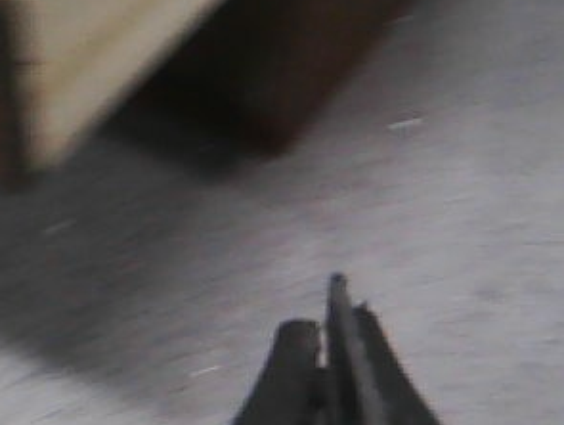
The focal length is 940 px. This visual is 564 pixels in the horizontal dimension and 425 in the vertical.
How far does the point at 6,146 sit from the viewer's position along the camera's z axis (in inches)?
9.51

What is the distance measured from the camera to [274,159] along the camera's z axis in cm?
43.1

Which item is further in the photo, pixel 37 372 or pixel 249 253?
pixel 249 253

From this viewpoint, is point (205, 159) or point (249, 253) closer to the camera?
point (249, 253)

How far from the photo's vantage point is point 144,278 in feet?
1.24

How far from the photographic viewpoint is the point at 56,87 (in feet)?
0.84

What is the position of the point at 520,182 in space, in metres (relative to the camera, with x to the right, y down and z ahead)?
(0.112, -0.014, 0.437)

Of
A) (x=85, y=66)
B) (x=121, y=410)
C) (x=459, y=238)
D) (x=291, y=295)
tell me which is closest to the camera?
(x=85, y=66)

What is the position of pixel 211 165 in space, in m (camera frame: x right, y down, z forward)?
(-0.032, -0.021, 0.426)

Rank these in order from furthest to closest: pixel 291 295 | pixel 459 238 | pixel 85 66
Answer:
pixel 459 238
pixel 291 295
pixel 85 66

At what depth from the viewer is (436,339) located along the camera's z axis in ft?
1.21

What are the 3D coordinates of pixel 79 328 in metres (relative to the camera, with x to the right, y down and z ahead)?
(-0.075, 0.042, 0.359)

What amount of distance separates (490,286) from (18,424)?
189mm

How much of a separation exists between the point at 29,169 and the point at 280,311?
142mm

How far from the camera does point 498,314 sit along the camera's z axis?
1.245 feet

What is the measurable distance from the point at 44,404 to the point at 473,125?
0.24 meters

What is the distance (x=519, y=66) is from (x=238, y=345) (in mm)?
242

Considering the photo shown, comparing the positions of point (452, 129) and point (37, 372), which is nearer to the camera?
point (37, 372)

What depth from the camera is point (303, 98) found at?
42.7 cm

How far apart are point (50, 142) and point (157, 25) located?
0.06 meters

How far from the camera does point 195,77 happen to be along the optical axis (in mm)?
421

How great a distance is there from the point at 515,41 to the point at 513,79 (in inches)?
1.44

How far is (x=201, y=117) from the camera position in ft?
1.43
